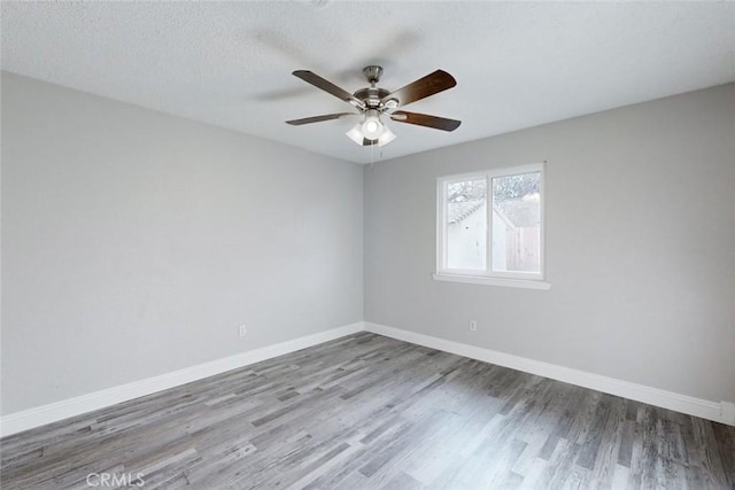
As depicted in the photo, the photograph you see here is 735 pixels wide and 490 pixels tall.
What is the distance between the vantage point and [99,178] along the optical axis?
2660 mm

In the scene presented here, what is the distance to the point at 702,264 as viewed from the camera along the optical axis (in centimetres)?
252

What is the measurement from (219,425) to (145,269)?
1526mm

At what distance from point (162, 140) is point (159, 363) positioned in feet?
6.79

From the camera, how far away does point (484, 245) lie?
3.82 metres

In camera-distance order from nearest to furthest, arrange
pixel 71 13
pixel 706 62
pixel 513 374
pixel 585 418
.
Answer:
pixel 71 13, pixel 706 62, pixel 585 418, pixel 513 374

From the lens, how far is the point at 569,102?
275cm

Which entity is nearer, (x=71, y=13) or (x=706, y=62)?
(x=71, y=13)

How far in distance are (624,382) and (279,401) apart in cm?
303

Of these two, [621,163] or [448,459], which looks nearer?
[448,459]

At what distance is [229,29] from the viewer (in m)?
1.83

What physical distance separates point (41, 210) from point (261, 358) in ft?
7.73

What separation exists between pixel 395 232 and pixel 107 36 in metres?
3.47

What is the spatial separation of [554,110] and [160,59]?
3.17 meters

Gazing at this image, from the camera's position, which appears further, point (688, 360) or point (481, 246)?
point (481, 246)

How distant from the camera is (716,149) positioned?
8.12 feet

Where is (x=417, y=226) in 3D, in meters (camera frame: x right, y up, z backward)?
(0.68, 0.25, -4.36)

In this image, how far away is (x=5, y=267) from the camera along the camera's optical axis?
227 cm

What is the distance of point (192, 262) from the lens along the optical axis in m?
3.19

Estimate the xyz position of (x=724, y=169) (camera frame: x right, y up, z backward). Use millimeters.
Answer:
(2717, 577, -2447)

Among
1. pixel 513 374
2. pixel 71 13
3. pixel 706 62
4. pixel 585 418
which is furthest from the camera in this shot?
pixel 513 374

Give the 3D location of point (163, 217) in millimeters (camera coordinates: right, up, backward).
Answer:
(-1905, 258, -3002)

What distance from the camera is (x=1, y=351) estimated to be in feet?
7.43
